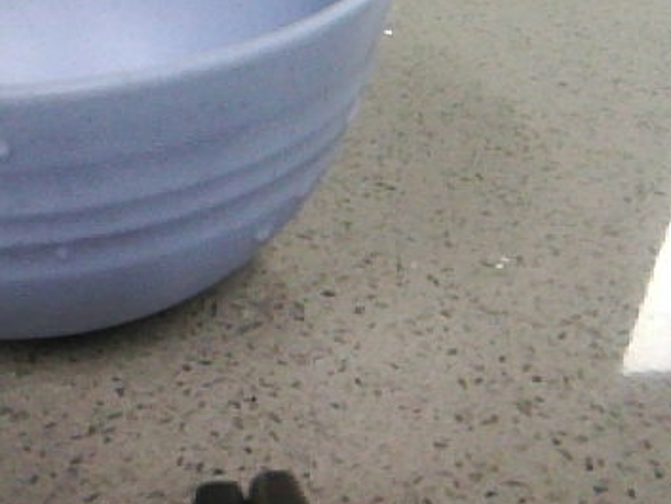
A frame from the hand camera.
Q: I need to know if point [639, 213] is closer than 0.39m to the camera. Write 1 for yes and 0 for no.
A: 1
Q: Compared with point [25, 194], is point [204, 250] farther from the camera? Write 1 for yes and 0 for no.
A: 1
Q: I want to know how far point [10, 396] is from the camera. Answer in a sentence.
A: Looking through the camera, point [10, 396] is about 0.178m away.
